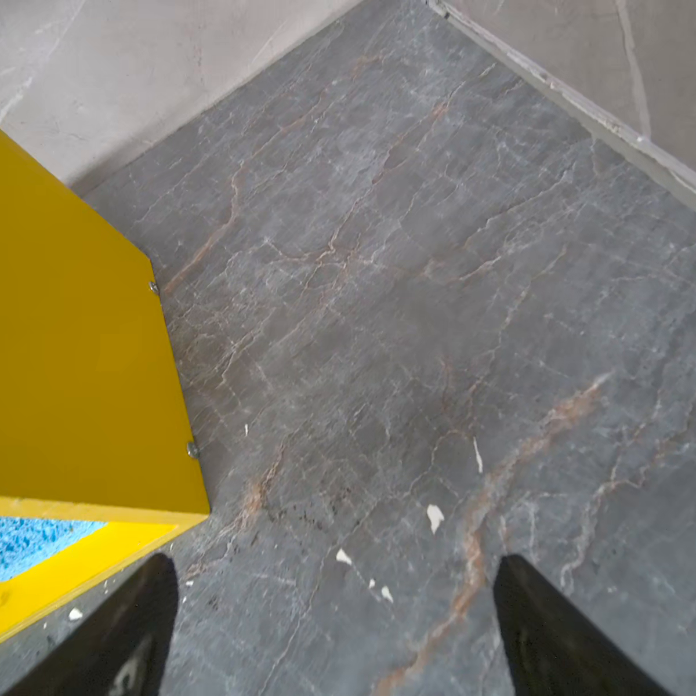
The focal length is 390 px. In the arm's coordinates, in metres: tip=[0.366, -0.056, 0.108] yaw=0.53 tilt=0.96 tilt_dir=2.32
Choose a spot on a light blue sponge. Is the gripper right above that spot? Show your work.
Light blue sponge: at (22, 542)
Going straight down, the gripper lands at: (406, 565)
Offset right in the image ≈ -0.209 m
Offset up in the image ≈ 0.009 m
Image right, in the arm's axes = (cos(yaw), sin(yaw)) = (cos(0.53), sin(0.53)) = (0.863, 0.506)
Image up, in the arm's axes = (-sin(yaw), cos(yaw)) = (-0.506, 0.863)
Move = offset right × image right + offset up × image up = -0.209 × (0.863, 0.506) + 0.009 × (-0.506, 0.863) = (-0.185, -0.098) m
Goal = tip + move = (0.366, -0.056) + (-0.185, -0.098) = (0.181, -0.154) m
Distance to move = √((-0.185)² + (-0.098)²) = 0.209 m
Lined up (within 0.02 m)? 0.209 ≥ 0.02, so no
